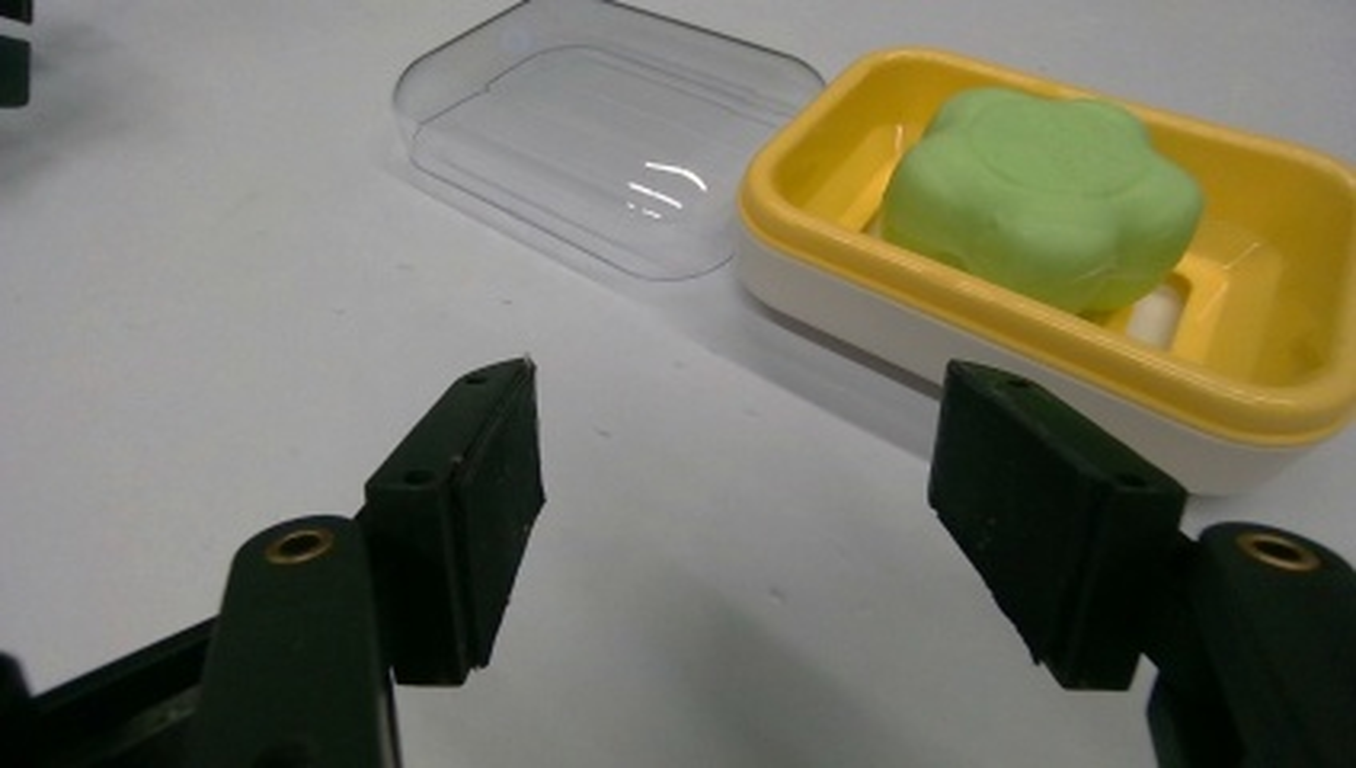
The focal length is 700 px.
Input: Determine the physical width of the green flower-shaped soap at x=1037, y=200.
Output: 5.9 cm
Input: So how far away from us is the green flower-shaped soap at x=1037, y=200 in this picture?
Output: 14.1 cm
